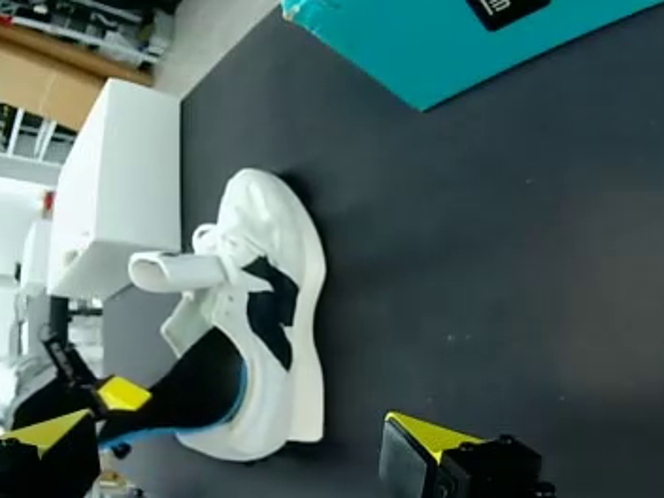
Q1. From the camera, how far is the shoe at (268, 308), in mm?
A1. The shoe at (268, 308) sits about 342 millimeters away.

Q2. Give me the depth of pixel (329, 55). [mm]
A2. 421 millimeters, roughly.

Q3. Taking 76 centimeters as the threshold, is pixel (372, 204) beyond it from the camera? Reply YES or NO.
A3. NO

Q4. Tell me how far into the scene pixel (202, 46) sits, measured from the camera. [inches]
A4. Roughly 97.2 inches from the viewpoint.

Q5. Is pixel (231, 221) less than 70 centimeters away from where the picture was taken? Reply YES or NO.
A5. YES

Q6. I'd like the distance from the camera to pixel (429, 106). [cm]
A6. 32.3 centimeters, roughly.

